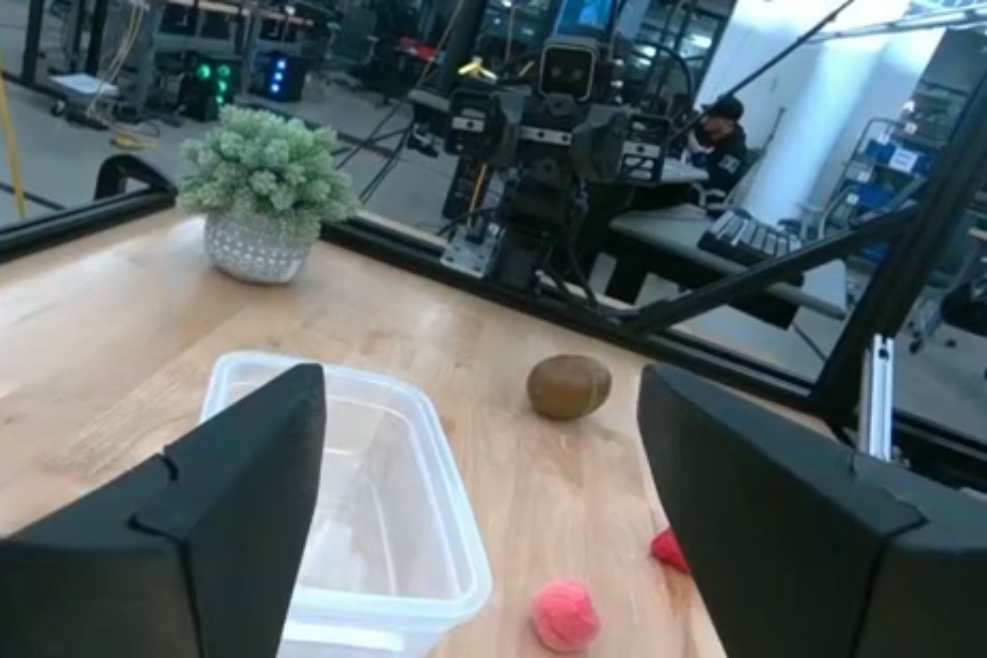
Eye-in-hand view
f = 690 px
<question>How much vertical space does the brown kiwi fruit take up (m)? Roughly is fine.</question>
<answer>0.04</answer>
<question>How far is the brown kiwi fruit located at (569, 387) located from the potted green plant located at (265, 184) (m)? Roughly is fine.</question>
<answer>0.28</answer>
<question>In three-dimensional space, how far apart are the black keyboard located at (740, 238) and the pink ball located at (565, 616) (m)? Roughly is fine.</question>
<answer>0.91</answer>
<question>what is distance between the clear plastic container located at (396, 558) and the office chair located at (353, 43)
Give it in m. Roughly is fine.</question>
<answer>4.01</answer>
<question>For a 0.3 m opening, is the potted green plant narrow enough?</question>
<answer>yes</answer>
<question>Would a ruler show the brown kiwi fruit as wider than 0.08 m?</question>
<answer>no</answer>
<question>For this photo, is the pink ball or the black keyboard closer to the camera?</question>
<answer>pink ball</answer>
